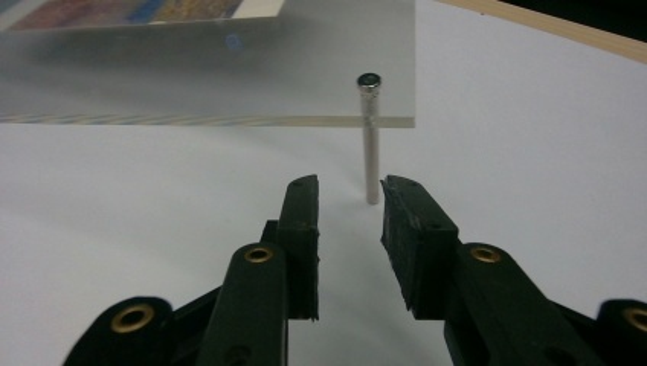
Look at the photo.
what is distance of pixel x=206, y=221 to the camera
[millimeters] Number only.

152

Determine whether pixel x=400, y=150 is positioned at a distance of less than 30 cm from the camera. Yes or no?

Yes.

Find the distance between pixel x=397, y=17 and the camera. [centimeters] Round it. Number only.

27

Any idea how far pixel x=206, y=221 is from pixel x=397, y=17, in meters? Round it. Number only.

0.23

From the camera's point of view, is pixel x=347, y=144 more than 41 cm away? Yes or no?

No.

